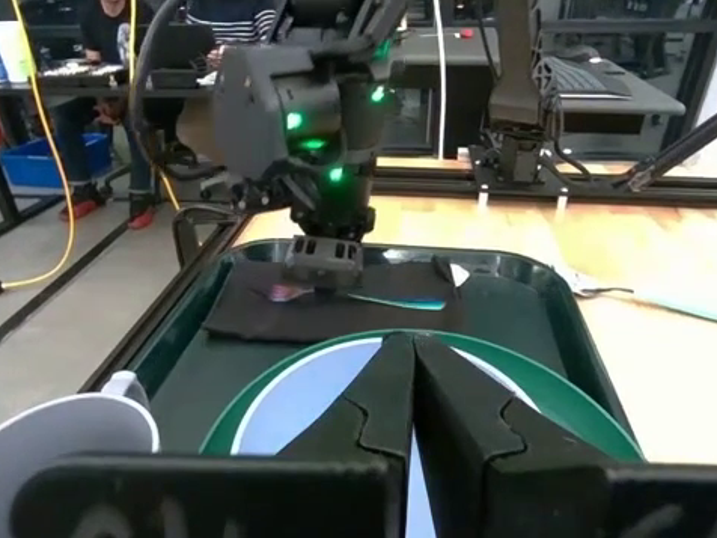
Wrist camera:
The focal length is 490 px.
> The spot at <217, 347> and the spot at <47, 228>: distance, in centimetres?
257.6 centimetres
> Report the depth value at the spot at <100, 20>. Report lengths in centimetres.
214.7 centimetres
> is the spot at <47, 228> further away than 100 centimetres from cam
yes
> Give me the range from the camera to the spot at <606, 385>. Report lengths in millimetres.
351 millimetres
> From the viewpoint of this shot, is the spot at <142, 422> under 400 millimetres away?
yes
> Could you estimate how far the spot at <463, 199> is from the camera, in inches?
27.6 inches
